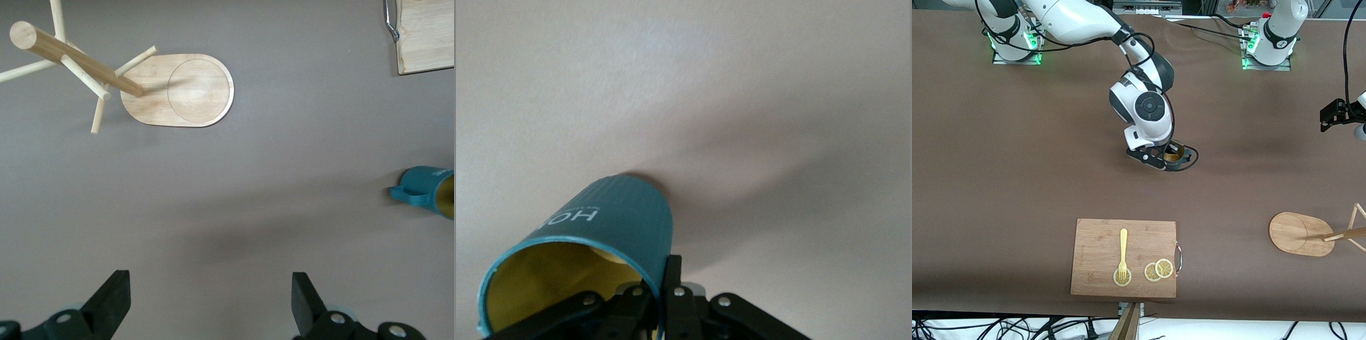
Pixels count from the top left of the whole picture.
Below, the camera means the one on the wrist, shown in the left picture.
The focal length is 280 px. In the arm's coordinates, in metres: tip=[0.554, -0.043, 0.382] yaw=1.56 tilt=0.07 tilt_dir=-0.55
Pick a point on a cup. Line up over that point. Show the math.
Cup: at (425, 192)
Where the gripper would land: (231, 174)
Gap right in the image ≈ 0.324 m
Gap up in the image ≈ -0.022 m
Image right, in the arm's axes = (cos(yaw), sin(yaw)) = (cos(1.56), sin(1.56)) = (0.011, 1.000)
Image up, in the arm's axes = (-sin(yaw), cos(yaw)) = (-1.000, 0.011)
Move = gap right * image right + gap up * image up = 0.324 * (0.011, 1.000) + (-0.022) * (-1.000, 0.011) = (0.026, 0.324) m
Goal = tip + move = (0.554, -0.043) + (0.026, 0.324) = (0.580, 0.281) m
Distance to move = sqrt(0.026^2 + 0.324^2) = 0.325 m
Lined up to begin with (within 0.02 m)? 0.325 >= 0.02, so no
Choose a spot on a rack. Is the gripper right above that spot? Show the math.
Rack: at (185, 91)
Where the gripper would land: (231, 174)
Gap right in the image ≈ -0.083 m
Gap up in the image ≈ 0.162 m
Image right, in the arm's axes = (cos(yaw), sin(yaw)) = (cos(1.56), sin(1.56)) = (0.011, 1.000)
Image up, in the arm's axes = (-sin(yaw), cos(yaw)) = (-1.000, 0.011)
Move = gap right * image right + gap up * image up = -0.083 * (0.011, 1.000) + 0.162 * (-1.000, 0.011) = (-0.163, -0.081) m
Goal = tip + move = (0.554, -0.043) + (-0.163, -0.081) = (0.391, -0.124) m
Distance to move = sqrt((-0.163)^2 + (-0.081)^2) = 0.182 m
Lined up (within 0.02 m)? 0.182 >= 0.02, so no
